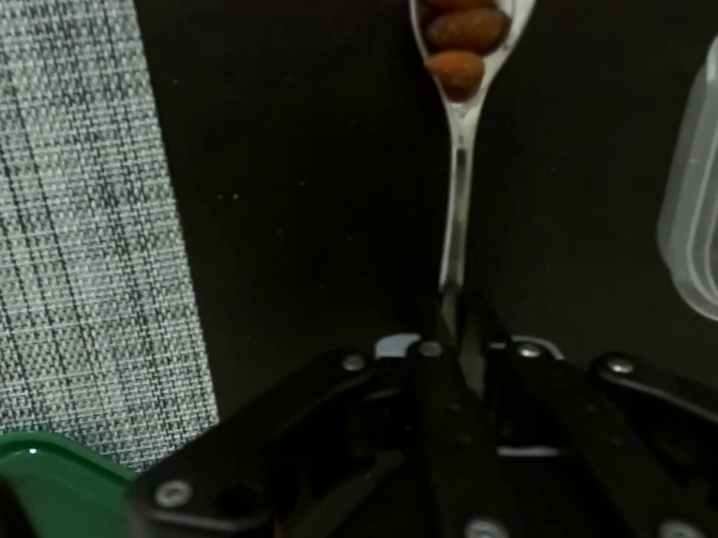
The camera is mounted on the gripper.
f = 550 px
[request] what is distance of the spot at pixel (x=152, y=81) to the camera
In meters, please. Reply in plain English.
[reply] In this image, the depth of the spot at pixel (x=152, y=81) is roughly 0.158 meters.
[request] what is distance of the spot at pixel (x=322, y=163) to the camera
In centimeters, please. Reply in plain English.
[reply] Looking through the camera, the spot at pixel (x=322, y=163) is about 16.9 centimeters away.
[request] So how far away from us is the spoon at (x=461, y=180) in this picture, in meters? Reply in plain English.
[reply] The spoon at (x=461, y=180) sits 0.169 meters from the camera.
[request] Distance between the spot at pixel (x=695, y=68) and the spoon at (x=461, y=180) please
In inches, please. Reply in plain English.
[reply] The spot at pixel (x=695, y=68) and the spoon at (x=461, y=180) sit about 3.2 inches from each other.
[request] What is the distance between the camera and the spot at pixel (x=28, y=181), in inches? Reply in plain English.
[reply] Along the camera's viewing axis, the spot at pixel (x=28, y=181) is 6.3 inches out.
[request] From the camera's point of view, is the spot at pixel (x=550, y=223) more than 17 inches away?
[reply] Nope
